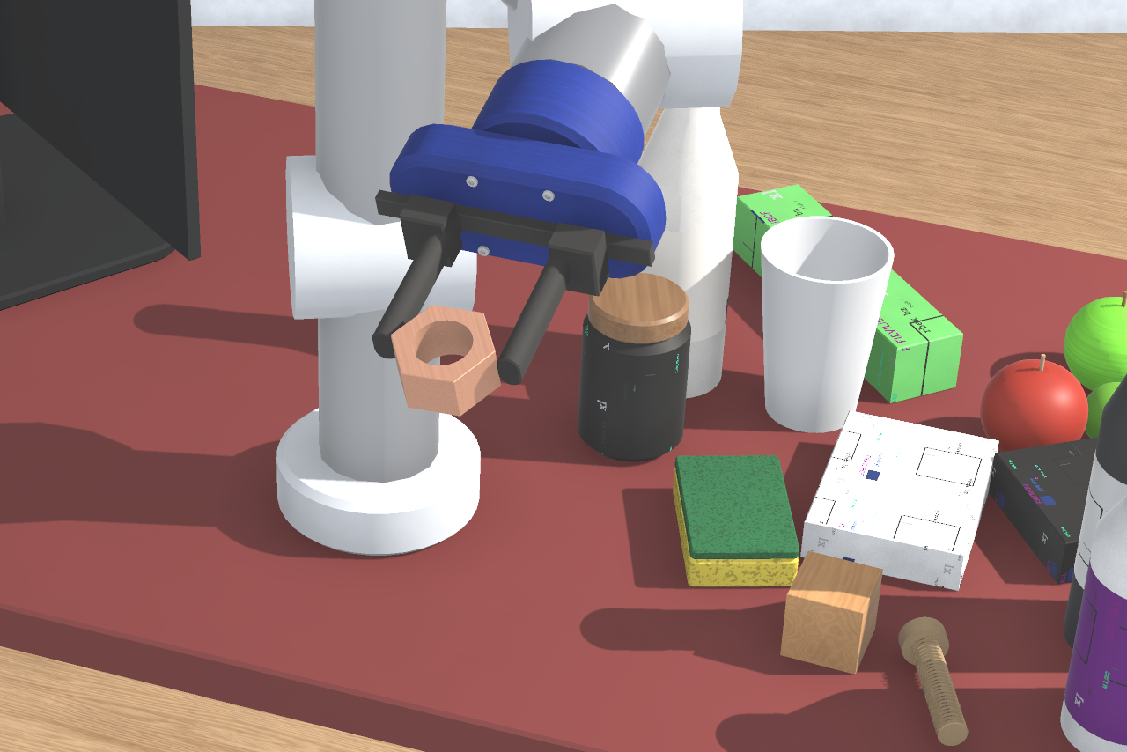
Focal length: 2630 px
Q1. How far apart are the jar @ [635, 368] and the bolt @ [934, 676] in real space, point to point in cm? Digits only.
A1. 26

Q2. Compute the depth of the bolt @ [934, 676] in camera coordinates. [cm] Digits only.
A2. 134

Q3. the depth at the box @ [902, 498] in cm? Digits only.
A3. 146

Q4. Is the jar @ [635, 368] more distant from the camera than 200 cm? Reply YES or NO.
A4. NO.

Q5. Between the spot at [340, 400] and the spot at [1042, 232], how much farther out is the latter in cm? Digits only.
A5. 204

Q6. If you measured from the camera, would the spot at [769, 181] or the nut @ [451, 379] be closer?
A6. nut @ [451, 379]

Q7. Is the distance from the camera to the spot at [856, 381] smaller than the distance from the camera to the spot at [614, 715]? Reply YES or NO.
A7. NO.

